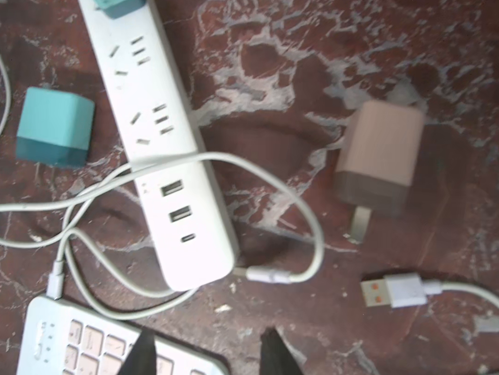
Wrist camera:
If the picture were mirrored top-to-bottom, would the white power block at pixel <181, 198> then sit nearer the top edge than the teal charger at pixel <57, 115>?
Yes.
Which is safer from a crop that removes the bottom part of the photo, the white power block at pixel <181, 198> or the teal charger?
The teal charger.
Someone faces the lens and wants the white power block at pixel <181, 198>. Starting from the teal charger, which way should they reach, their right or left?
Left.
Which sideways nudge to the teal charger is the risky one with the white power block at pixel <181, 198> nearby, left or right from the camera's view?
Right.
